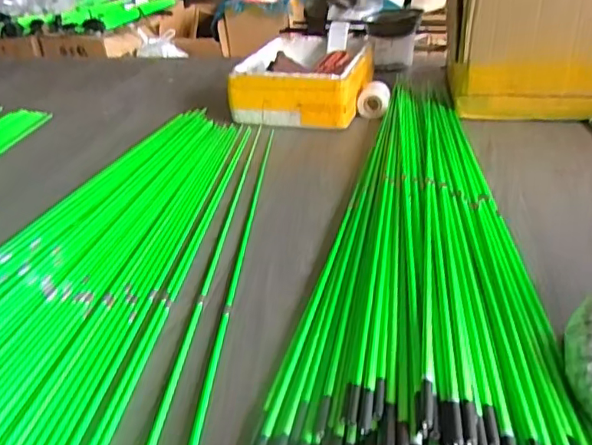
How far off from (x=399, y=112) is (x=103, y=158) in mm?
554

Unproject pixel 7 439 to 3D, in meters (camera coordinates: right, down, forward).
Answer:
(-0.244, 0.183, 0.471)

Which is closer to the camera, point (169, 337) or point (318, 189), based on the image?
point (169, 337)

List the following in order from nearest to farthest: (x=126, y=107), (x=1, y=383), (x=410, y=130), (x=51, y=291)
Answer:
(x=1, y=383), (x=51, y=291), (x=410, y=130), (x=126, y=107)

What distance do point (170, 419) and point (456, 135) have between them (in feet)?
2.132

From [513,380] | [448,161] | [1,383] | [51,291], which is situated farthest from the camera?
[448,161]

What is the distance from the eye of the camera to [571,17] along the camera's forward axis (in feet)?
2.898

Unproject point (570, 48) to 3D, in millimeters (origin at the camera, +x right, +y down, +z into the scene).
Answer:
(448, -284, 910)

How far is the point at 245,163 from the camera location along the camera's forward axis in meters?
0.920

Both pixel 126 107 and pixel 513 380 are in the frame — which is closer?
pixel 513 380

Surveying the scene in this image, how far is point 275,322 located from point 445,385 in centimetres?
19.8

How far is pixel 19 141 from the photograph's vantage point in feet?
3.516

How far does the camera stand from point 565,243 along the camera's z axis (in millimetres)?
675

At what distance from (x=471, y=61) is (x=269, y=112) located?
0.366m

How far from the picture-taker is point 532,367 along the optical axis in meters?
0.478

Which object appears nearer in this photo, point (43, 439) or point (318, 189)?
point (43, 439)

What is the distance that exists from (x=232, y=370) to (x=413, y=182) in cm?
37.2

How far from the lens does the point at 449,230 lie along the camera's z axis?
65.4 cm

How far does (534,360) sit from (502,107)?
613mm

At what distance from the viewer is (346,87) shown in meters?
0.972

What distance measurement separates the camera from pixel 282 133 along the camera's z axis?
40.36 inches

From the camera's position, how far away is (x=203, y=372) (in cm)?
52.7

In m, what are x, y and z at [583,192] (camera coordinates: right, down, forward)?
(0.395, -0.042, 0.766)
